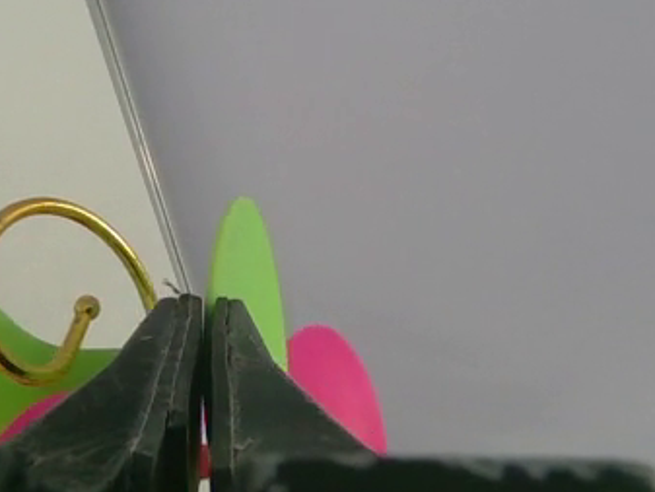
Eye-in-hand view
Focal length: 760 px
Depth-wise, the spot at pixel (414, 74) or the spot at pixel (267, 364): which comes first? the spot at pixel (267, 364)
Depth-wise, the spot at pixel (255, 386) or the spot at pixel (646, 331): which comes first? the spot at pixel (255, 386)
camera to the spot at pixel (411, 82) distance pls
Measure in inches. 26.9 inches
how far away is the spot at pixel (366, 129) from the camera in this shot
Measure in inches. 27.9 inches
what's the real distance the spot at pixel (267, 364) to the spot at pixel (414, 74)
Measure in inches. 23.7 inches
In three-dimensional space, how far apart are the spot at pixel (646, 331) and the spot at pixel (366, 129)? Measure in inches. 11.8 inches
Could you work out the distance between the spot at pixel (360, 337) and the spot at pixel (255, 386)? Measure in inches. 27.3 inches
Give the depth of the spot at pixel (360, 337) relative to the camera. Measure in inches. 30.8 inches
